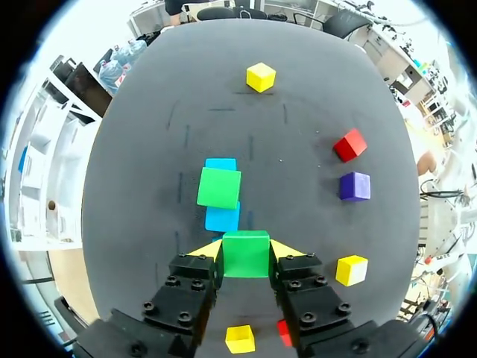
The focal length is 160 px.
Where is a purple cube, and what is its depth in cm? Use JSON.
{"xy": [355, 186], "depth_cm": 14.8}
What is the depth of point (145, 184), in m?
0.174
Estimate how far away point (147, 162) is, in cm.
18.0
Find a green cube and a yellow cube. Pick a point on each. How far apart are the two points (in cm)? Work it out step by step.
Green cube: at (219, 186), depth ≈ 11.7 cm
Yellow cube: at (261, 74), depth ≈ 17.5 cm
Difference across the image ≈ 15.3 cm
Depth difference = 17.5 − 11.7 = 5.8 cm
Straight-line distance = √(difference across the image² + depth difference²) = √(15.3² + 5.8²) = 16.4 cm
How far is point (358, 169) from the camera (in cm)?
18.5
